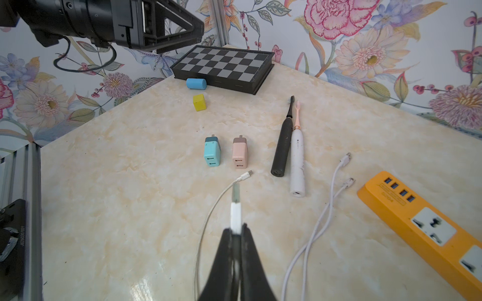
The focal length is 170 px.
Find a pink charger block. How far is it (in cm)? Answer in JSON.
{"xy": [240, 154], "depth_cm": 31.7}
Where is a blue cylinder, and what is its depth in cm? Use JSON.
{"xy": [196, 83], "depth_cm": 51.5}
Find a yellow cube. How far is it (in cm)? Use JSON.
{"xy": [199, 102], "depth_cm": 45.5}
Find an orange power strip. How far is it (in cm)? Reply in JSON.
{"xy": [428, 229], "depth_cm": 21.6}
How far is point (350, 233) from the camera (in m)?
0.252
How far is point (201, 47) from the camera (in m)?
0.634
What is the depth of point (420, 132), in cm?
33.6
